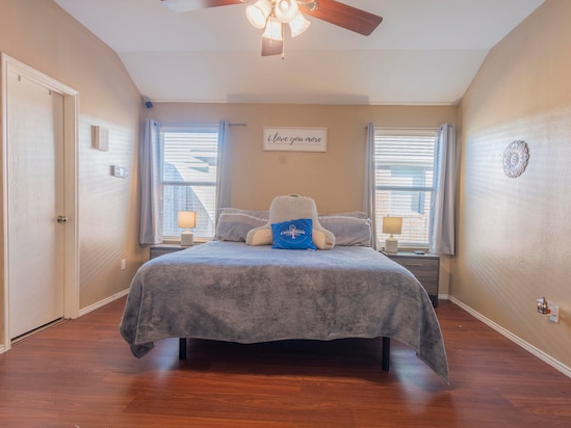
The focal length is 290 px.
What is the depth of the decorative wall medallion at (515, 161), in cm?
241.4
